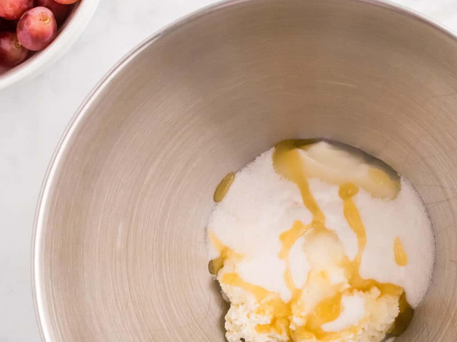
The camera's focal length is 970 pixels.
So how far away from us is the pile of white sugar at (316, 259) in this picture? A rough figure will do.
roughly 0.46 m
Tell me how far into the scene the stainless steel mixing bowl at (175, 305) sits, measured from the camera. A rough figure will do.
roughly 0.45 m
